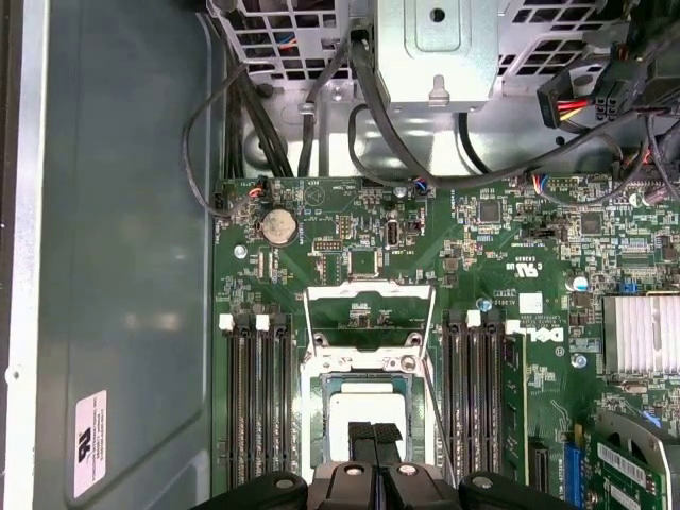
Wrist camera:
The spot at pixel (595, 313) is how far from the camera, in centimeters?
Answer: Around 23.9 cm.
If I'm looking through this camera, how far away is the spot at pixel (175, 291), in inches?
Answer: Around 8.1 in.
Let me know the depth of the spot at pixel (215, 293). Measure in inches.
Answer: Around 9.8 in.
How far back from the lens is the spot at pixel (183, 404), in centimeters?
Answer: Around 21.2 cm.
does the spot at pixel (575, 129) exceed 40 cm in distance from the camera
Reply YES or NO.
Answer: NO.
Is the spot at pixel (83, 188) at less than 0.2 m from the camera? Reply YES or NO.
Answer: YES.
